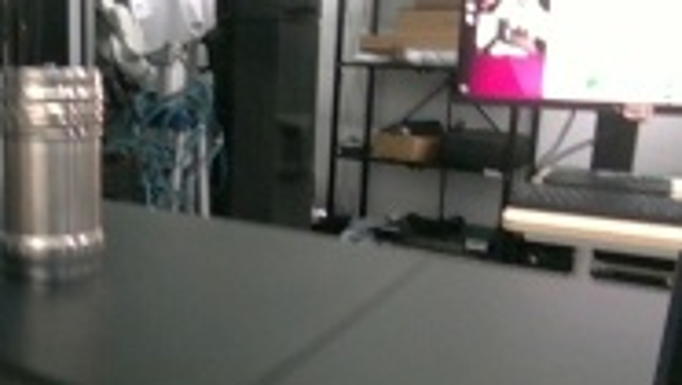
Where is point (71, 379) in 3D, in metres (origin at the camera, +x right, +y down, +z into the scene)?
(-0.073, 0.051, 0.207)

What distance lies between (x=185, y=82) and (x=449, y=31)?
1.07 m

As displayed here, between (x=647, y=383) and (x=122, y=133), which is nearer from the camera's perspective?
(x=647, y=383)

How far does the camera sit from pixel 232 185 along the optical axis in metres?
2.56

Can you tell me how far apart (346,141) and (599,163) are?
6.053 feet

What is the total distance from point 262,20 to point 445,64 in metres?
0.80

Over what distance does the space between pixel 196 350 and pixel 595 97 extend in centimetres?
148.8

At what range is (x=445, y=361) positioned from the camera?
0.816ft

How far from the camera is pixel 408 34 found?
3.15 metres

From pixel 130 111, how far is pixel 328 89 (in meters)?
0.96

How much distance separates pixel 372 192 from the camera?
3509mm

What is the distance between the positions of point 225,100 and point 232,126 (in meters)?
0.09

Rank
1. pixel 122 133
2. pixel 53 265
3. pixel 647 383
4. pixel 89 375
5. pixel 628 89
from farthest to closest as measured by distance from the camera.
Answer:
pixel 122 133, pixel 628 89, pixel 53 265, pixel 647 383, pixel 89 375

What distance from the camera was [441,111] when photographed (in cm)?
335.2

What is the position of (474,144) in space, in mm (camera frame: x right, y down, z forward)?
(467, -171, 3057)

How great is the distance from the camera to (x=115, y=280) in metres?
0.30

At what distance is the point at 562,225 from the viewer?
4.233ft

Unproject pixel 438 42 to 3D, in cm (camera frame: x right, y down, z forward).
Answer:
(33.8, -55.0, 307.6)

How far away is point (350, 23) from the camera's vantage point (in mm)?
3386

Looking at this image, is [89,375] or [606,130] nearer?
[89,375]

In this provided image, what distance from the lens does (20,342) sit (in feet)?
0.74

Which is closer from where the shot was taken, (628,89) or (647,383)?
(647,383)

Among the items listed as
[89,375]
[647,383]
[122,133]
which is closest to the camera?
[89,375]
